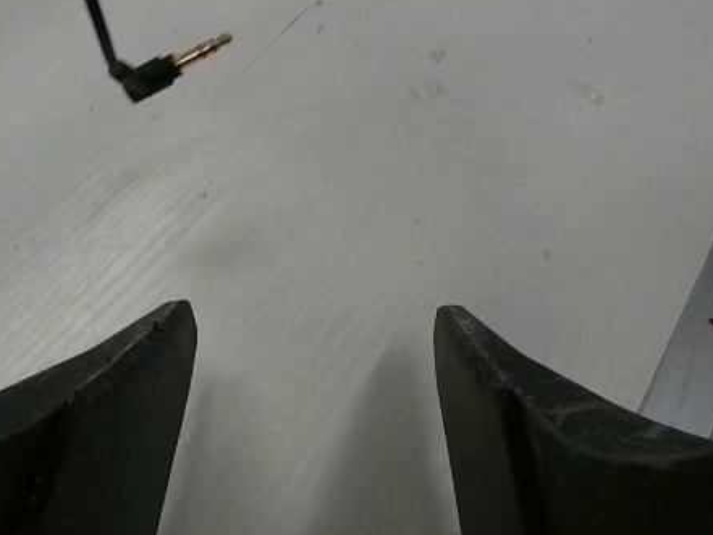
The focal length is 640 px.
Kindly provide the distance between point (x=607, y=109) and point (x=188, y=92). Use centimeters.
Approximately 14.0 centimeters.

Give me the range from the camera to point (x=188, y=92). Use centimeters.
That's 20.3 centimeters.

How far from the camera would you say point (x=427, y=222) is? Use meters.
The camera is 0.190 meters from point (x=427, y=222).

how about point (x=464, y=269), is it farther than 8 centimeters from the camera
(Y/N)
Y.

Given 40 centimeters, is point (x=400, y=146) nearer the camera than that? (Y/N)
Y.

